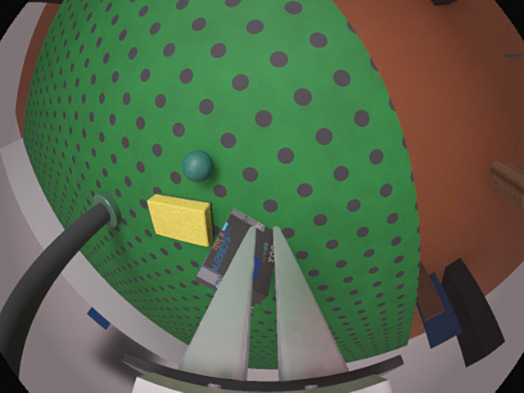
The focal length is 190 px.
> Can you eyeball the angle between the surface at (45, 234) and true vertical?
0 degrees.
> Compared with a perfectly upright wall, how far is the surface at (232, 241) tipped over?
0 degrees.
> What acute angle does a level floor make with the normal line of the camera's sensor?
61 degrees.
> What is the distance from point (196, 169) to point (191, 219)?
0.088 meters.
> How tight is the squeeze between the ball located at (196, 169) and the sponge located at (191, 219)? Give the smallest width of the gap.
0.042 meters.
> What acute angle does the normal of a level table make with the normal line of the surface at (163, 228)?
0 degrees.
